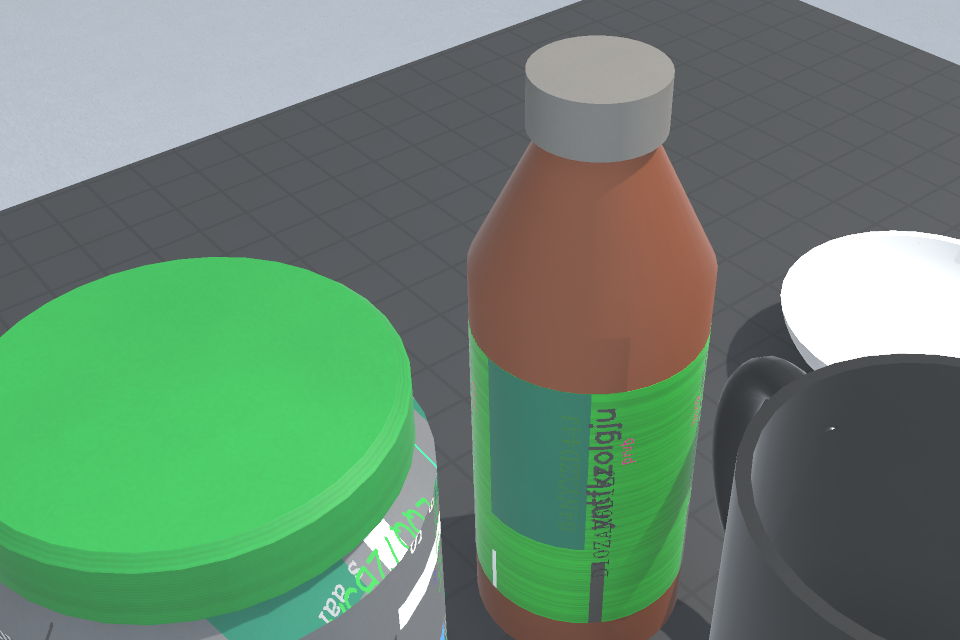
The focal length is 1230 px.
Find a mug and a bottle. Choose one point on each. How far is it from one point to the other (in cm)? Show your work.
Mug: pixel (839, 500), depth ≈ 28.1 cm
Bottle: pixel (588, 353), depth ≈ 25.7 cm
Gap in the image plane ≈ 6.9 cm
Depth gap = 28.1 - 25.7 = 2.4 cm
Total distance = √(gap in the image plane² + depth gap²) = √(6.9² + 2.4²) = 7.3 cm
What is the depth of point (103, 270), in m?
0.463
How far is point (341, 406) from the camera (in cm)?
18.9
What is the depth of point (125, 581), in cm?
16.7
